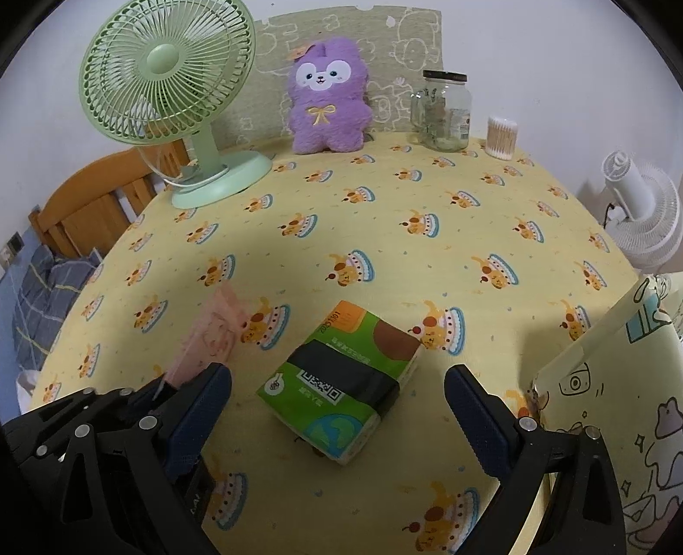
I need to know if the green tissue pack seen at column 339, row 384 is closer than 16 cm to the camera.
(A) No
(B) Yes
(B) Yes
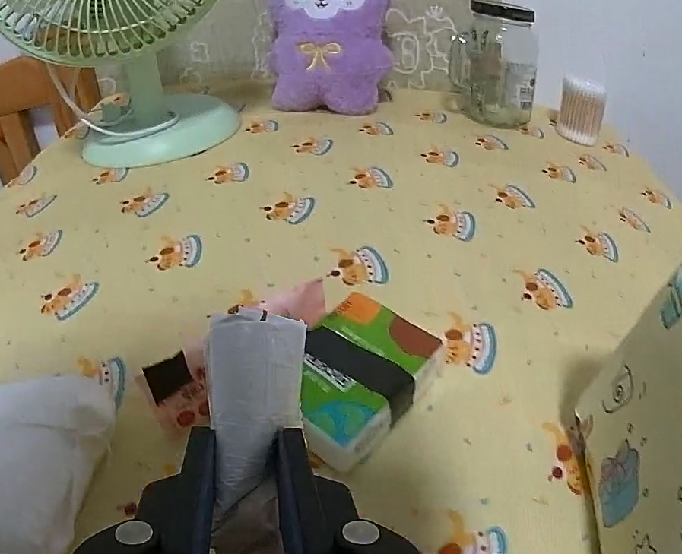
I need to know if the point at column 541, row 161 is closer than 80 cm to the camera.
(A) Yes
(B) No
(A) Yes
